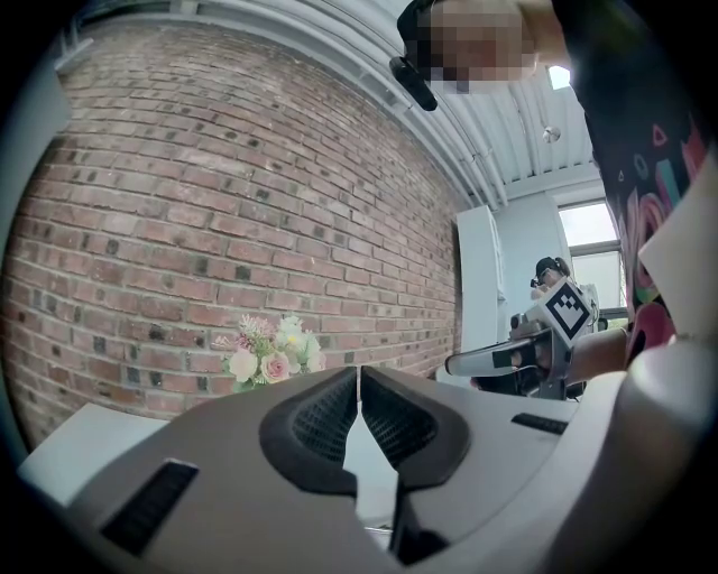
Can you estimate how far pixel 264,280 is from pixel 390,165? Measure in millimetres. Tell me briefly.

The distance separating pixel 390,165 and pixel 264,280 is roughly 933 mm.

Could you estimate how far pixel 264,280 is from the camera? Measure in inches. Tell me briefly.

Pixel 264,280 is at a depth of 16.9 in.

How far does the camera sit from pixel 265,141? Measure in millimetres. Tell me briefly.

The camera is separated from pixel 265,141 by 432 mm.

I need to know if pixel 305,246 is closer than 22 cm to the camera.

no

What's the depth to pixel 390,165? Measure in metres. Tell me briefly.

From the lens, pixel 390,165 is about 0.868 m away.

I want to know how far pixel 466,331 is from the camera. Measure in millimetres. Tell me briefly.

The range from the camera to pixel 466,331 is 1120 mm.

